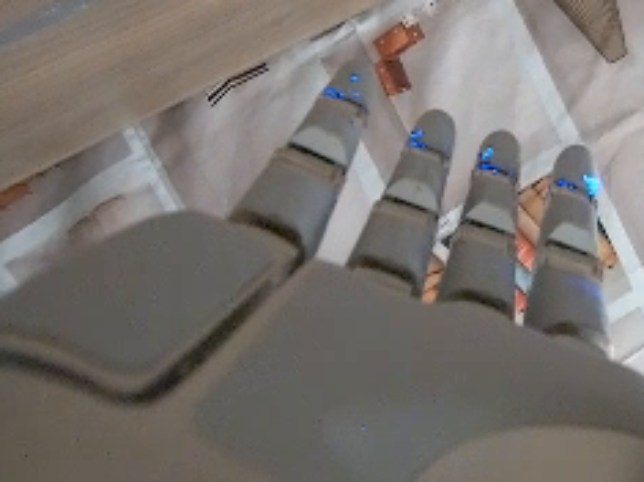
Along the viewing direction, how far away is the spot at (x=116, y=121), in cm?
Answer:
60.5
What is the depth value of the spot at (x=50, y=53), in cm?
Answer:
41.9
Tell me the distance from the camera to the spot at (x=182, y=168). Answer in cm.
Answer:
65.5
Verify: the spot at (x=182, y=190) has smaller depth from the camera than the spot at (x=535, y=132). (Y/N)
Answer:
N
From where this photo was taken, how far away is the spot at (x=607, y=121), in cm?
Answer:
54.7
